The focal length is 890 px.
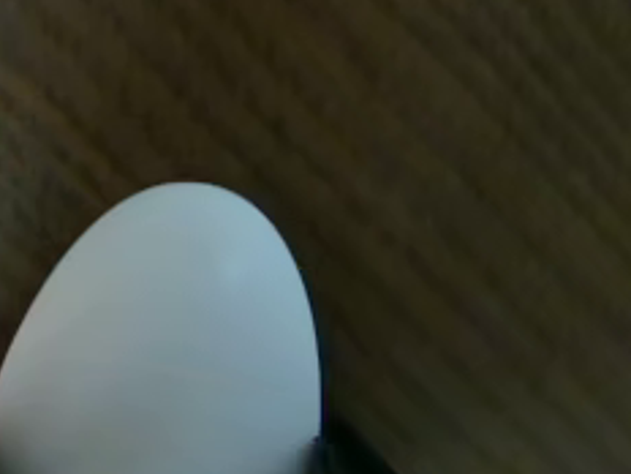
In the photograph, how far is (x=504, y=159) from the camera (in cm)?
8.8

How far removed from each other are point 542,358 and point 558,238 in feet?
0.044

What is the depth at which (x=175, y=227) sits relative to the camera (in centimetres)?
8.2

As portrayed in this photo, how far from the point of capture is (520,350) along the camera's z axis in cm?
9.7

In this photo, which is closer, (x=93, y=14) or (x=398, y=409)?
(x=93, y=14)

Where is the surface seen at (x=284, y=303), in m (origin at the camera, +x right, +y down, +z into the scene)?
(-0.003, 0.006, 0.086)

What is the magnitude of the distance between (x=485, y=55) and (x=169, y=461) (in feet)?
0.157

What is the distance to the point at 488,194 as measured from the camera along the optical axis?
89mm

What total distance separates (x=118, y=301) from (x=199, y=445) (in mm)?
16

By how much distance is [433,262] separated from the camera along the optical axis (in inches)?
3.59

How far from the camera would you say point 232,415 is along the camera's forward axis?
86 mm

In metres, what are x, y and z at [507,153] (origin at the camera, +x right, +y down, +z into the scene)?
(0.017, -0.008, 0.087)

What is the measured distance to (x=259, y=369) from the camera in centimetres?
8.6

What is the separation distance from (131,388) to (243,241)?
0.69 inches

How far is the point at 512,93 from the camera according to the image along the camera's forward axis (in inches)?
3.35

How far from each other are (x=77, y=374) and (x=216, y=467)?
1.6 cm

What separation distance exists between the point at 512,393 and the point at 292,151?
36 millimetres

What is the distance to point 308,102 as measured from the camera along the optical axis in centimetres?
8.2

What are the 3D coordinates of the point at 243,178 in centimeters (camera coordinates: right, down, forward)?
(-0.7, -0.6, 8.4)
